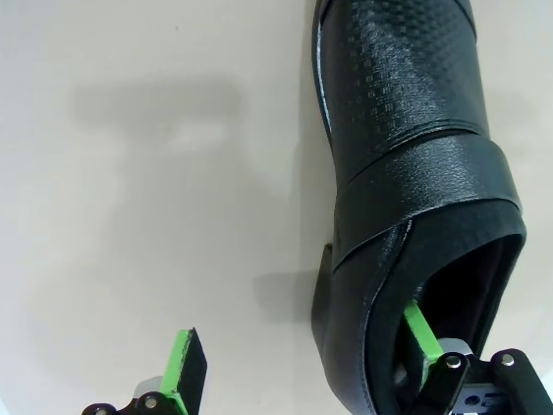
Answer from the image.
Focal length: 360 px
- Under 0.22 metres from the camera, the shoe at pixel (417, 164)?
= yes
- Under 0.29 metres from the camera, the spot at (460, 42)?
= yes
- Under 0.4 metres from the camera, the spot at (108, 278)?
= yes
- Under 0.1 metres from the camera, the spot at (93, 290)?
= no
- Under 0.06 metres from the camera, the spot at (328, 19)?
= no
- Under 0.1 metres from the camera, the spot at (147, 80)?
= no
